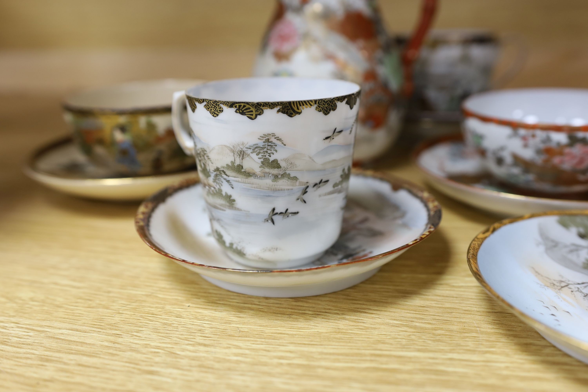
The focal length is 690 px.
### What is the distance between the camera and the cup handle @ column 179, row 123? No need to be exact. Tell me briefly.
Approximately 29cm.

